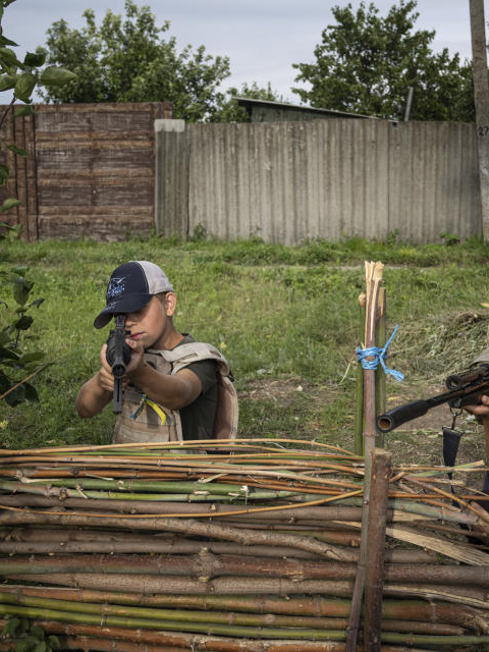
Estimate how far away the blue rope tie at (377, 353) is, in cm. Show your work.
Endpoints: (396, 324), (396, 381)
Actual size ≈ 17.6 cm
Size in the image = 381 - 324 = 57 px
Focal length ≈ 750 px
Distance = focal length · actual size / size in the image = 750 · 17.6 / 57 = 231.6 cm
